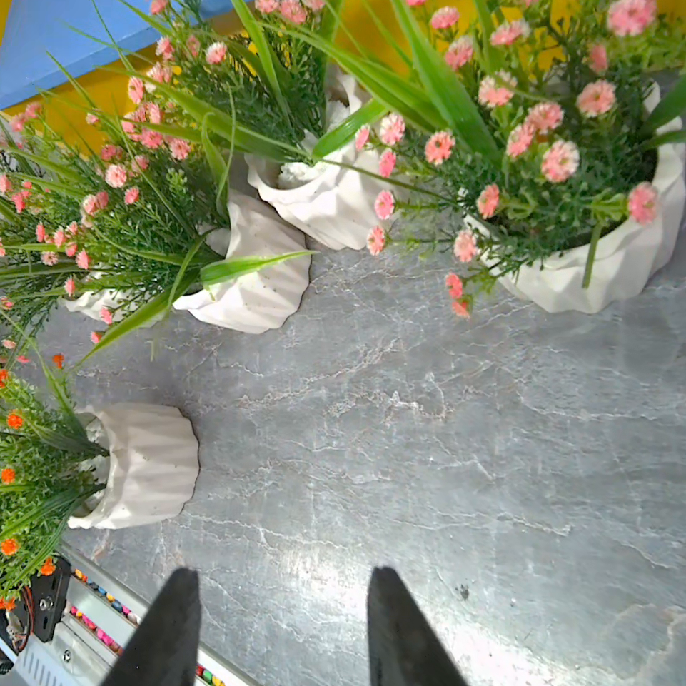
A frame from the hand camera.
For alignment with the white faceted pot @ <325, 205>, the direction of travel is right.
Depth-wise, along the approach, the white faceted pot @ <325, 205> lies in front of the fingers by 22.6 cm.
